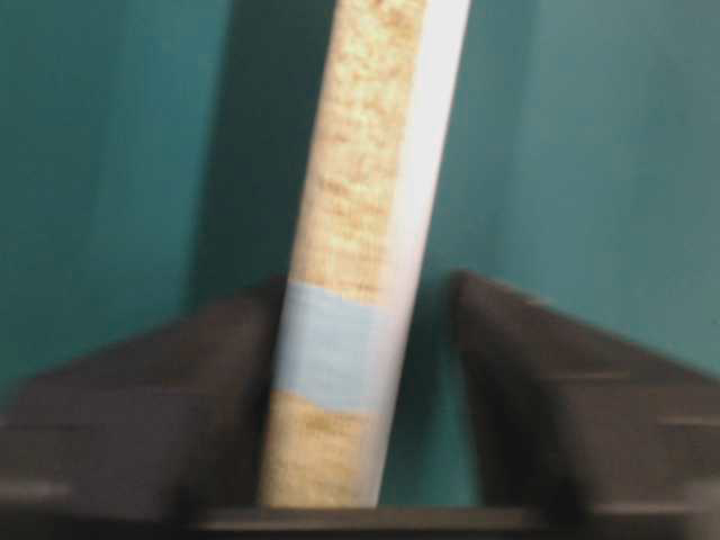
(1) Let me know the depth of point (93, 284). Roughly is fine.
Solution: About 7 in
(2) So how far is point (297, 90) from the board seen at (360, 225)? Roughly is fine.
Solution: About 2 in
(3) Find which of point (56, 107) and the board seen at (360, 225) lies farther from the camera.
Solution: Point (56, 107)
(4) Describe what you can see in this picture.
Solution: A long, narrow strip with a tan, wood-like face and a white side runs at a slant through the middle of the view, with a pale blue-grey patch on its lower part. Blurry dark gripper fingers sit to its left and right. The background is a plain teal green.
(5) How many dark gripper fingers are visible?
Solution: Two
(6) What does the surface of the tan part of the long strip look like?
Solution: It is speckled with small darker brown flecks, like wood or cork.
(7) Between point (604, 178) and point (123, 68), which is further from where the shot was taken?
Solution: Point (123, 68)
